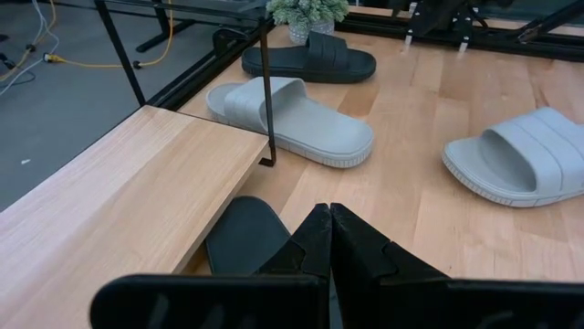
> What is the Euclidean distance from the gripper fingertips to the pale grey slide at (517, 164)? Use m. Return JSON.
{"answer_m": 0.318}
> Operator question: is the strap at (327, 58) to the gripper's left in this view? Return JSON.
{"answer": false}
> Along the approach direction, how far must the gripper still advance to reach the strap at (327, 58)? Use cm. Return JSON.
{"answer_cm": 43.6}
